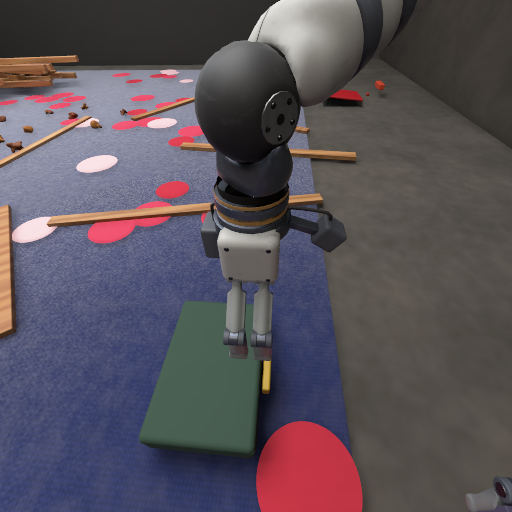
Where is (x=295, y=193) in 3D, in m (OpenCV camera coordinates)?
(0.152, -0.241, 0.994)

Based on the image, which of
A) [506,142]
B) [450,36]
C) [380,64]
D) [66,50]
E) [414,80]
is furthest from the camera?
[66,50]

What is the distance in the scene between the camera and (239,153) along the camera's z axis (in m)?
0.17

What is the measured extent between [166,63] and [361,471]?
3894mm

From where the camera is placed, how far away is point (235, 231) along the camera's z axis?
0.21 metres

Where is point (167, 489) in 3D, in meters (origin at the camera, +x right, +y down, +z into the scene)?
(-0.138, 0.363, 0.402)

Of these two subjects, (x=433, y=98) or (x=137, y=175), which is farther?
(x=433, y=98)

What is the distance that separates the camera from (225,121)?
5.86 inches

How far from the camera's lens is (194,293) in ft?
2.19

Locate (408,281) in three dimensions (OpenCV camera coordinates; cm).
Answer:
(41.1, 6.9, 69.6)

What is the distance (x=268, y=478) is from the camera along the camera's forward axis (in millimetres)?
405

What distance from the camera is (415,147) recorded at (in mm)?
1295

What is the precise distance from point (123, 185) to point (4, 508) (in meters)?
0.96

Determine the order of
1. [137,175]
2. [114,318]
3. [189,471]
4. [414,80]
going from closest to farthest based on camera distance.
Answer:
[189,471]
[114,318]
[137,175]
[414,80]

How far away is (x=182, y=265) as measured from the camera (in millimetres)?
738

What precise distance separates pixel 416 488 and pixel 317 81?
57.4cm

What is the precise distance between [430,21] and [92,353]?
10.001 ft

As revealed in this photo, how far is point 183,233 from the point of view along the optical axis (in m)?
0.84

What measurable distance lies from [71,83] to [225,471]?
3254 mm

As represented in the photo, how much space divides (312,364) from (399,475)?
209 mm

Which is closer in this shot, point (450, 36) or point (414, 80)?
point (450, 36)

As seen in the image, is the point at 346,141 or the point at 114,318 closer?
the point at 114,318

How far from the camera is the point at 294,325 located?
23.49 inches
